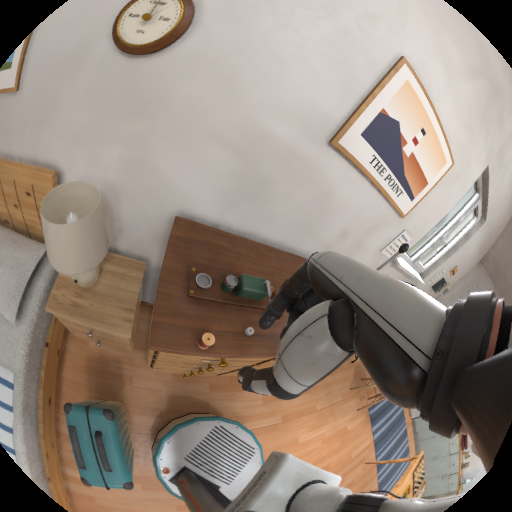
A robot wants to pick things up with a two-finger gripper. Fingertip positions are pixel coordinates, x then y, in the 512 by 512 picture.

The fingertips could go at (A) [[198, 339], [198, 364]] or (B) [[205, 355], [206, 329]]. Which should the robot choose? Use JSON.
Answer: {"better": "B", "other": "finger_hits_object"}

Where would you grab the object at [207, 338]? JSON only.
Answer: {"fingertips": [[197, 333], [211, 350]]}

